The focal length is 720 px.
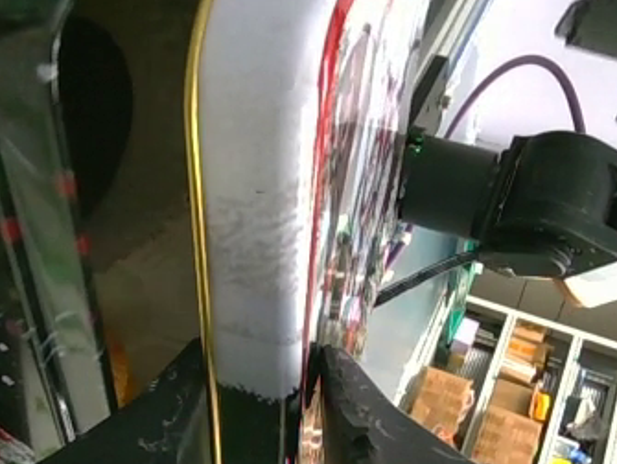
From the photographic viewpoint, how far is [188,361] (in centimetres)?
12.0

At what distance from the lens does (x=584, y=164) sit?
43.9 centimetres

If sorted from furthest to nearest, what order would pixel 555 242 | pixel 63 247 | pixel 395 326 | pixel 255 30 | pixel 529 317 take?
pixel 529 317 > pixel 395 326 > pixel 555 242 > pixel 63 247 > pixel 255 30

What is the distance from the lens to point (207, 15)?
0.081 metres

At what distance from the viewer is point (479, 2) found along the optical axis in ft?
2.093

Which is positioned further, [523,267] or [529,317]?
[529,317]

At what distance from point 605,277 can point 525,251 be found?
5.4 centimetres

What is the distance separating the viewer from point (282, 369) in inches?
4.17

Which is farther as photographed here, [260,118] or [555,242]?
[555,242]

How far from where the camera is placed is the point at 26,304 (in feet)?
0.365

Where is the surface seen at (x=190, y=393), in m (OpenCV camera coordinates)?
(-0.018, 0.024, 0.107)

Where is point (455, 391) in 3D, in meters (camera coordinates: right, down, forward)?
(0.763, 0.830, 3.732)

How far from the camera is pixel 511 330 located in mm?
3888

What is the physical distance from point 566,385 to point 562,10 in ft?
11.236

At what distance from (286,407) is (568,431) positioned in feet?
13.184

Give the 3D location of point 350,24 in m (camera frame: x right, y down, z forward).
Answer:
(0.005, -0.027, 0.093)

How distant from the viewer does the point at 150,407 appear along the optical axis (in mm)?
99

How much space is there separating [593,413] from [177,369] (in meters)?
4.086

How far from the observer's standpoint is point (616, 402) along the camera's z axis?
381.0 centimetres

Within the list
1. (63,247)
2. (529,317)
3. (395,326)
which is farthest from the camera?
(529,317)

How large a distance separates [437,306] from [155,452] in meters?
0.941

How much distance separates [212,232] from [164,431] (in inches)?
1.04

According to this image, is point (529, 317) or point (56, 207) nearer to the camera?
point (56, 207)
